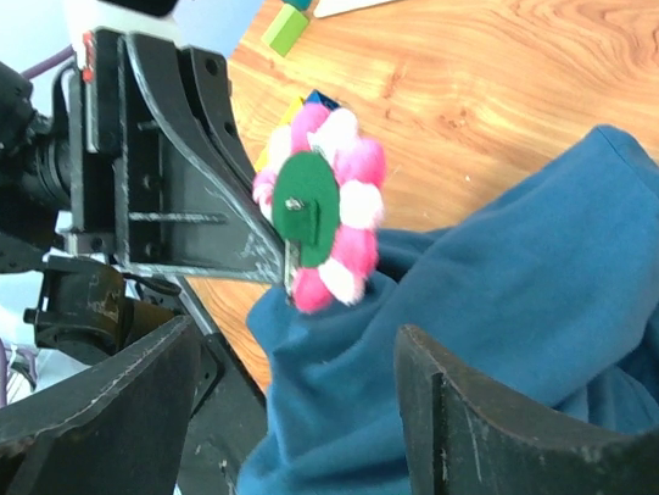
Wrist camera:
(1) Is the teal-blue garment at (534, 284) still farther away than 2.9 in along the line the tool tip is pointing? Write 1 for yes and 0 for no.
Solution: 0
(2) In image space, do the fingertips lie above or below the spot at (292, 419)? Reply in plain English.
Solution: The fingertips appear above the spot at (292, 419) in the 2D image.
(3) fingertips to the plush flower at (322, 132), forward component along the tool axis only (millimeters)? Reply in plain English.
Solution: The fingertips would draw even with the plush flower at (322, 132) after a forward move of 62 mm.
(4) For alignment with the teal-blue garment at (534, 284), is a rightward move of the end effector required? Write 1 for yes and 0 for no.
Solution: 1
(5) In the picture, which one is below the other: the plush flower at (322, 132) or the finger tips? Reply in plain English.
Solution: The finger tips appear below the plush flower at (322, 132) in the picture.
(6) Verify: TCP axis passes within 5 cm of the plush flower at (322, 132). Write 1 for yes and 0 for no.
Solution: 1
